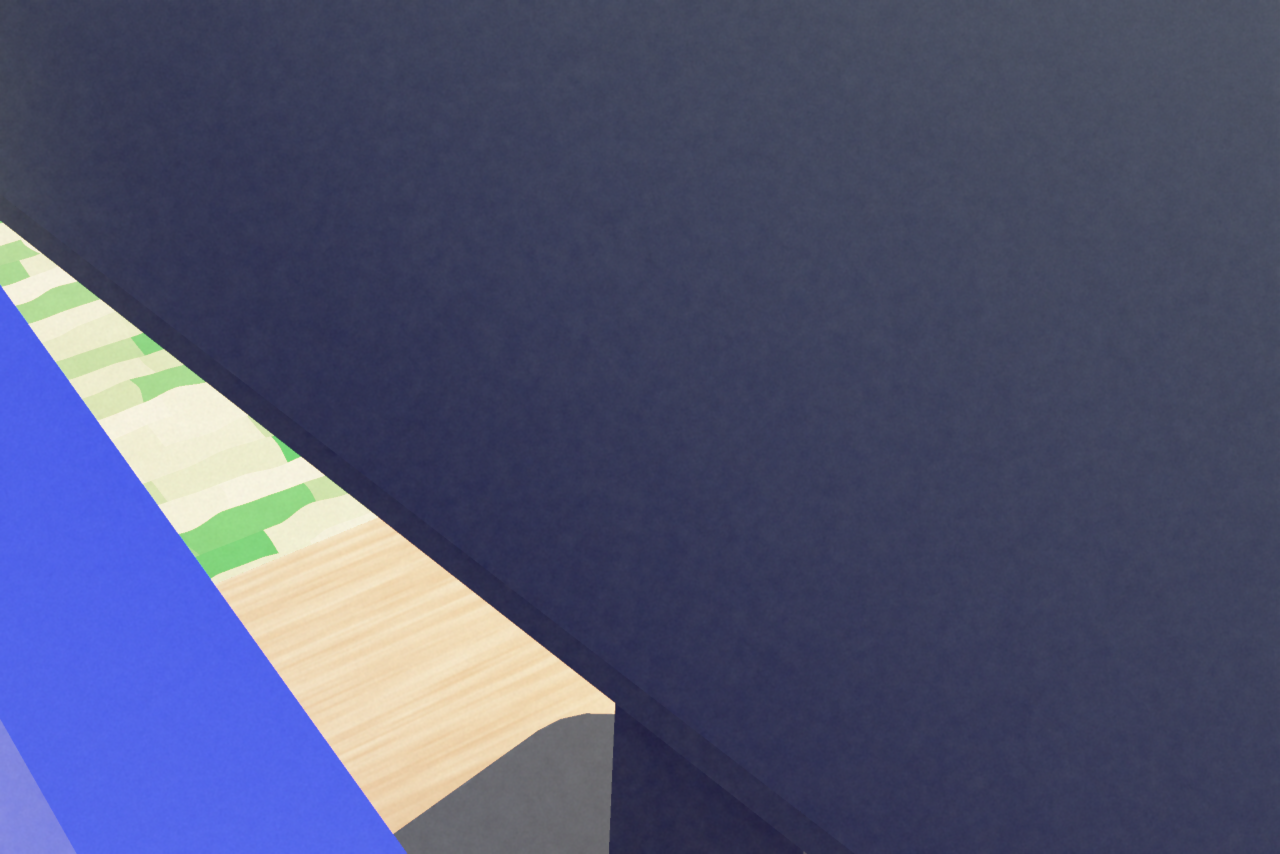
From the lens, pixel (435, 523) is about 441 millimetres away.
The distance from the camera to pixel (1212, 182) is 252 millimetres.
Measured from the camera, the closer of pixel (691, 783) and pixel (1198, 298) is pixel (1198, 298).
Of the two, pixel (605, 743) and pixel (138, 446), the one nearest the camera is pixel (605, 743).
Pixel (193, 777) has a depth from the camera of 151 millimetres.
